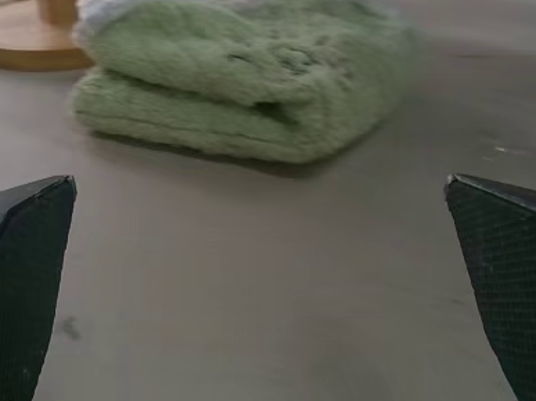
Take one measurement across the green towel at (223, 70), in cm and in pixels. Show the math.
True size: about 15.3 cm
Opposite edges: (97, 66), (408, 78)
Apparent size = sqrt((408 - 97)^2 + (78 - 66)^2) = 311 px
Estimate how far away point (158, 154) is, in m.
0.251
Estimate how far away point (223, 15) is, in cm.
26.0
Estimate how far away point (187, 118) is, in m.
0.245
